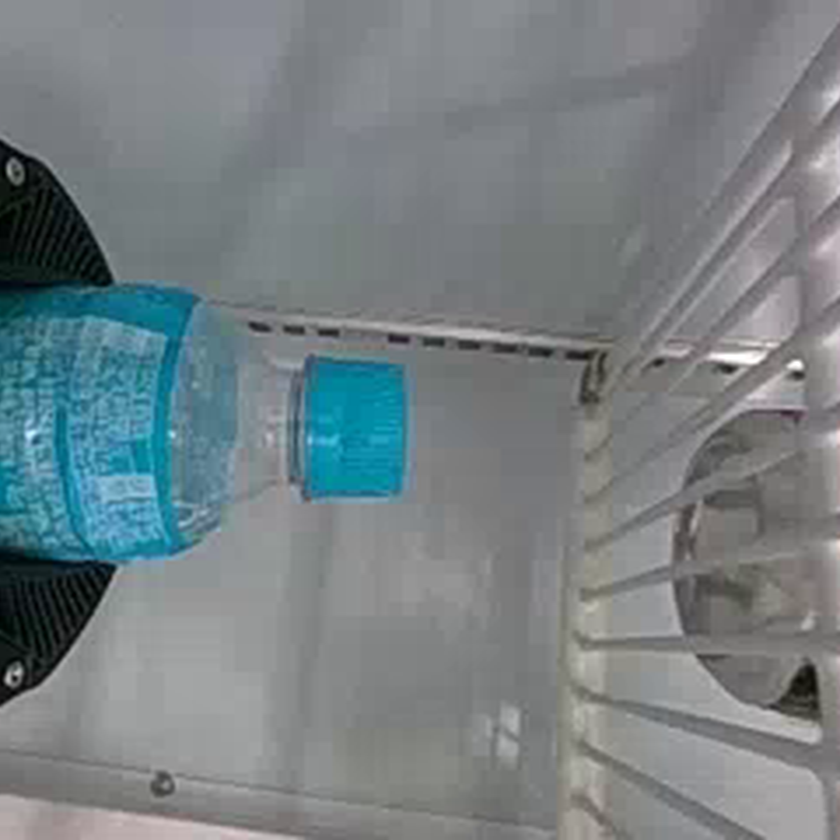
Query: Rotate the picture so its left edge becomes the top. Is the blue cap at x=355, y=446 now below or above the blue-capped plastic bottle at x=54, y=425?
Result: below
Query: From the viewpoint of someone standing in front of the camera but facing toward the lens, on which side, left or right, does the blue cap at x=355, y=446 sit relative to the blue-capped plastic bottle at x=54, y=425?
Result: left
